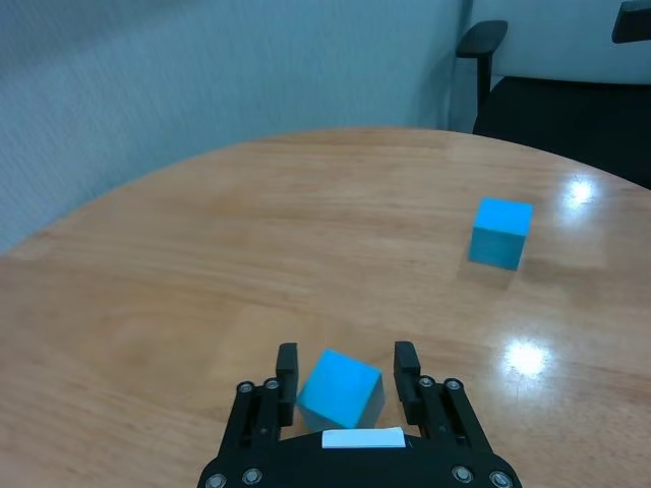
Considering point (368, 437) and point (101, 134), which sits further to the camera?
point (101, 134)

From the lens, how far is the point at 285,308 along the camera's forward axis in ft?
0.839

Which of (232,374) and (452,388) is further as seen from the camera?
(232,374)

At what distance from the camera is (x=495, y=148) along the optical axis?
34.4 centimetres

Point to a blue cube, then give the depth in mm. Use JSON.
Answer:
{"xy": [341, 388], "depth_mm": 179}

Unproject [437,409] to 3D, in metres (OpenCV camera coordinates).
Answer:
(0.038, 0.053, 0.131)

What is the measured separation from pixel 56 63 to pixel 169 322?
0.831 feet

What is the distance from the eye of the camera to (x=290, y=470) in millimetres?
96

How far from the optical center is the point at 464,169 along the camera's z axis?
0.330 metres

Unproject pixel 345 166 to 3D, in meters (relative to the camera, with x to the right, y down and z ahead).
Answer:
(0.022, -0.074, 0.360)

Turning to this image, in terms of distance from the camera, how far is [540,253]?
25.6 centimetres

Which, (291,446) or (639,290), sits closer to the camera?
(291,446)

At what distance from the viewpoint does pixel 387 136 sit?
0.385m

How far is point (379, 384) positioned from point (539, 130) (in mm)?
962

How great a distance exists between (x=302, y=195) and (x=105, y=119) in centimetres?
21.5

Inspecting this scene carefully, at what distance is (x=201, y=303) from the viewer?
269 mm

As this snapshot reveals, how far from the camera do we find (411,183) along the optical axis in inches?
12.91

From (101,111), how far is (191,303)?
0.235 meters
